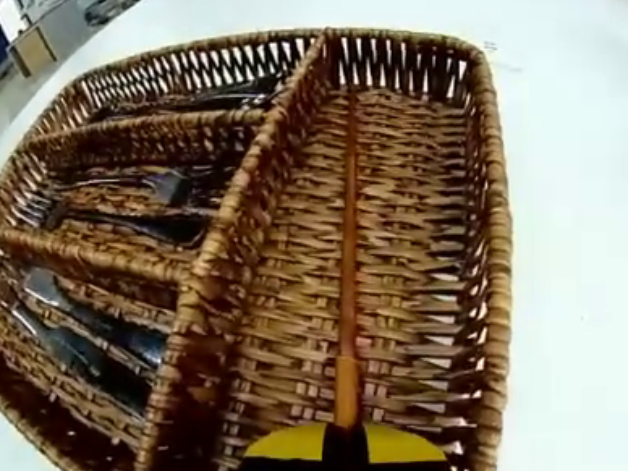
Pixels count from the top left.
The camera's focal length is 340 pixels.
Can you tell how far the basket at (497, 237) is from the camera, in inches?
4.1 inches.
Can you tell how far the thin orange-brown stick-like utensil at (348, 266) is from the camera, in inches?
5.8 inches.
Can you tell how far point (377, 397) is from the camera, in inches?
4.7 inches.
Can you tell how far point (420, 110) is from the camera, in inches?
7.8 inches.
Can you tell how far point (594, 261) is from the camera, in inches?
5.5 inches.
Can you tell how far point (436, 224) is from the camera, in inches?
6.1 inches.
